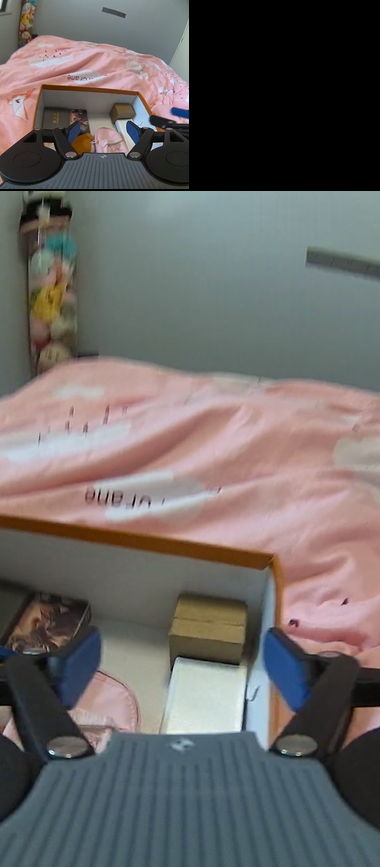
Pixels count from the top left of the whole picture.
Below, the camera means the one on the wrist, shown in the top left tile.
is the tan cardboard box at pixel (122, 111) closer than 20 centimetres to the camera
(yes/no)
no
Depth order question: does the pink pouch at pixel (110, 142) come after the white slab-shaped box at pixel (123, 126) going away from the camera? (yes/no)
no
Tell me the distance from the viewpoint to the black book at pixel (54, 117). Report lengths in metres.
0.28
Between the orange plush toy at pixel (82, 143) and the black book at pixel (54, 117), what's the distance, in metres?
0.11
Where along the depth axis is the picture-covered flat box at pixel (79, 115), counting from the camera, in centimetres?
32
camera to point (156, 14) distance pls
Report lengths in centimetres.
144
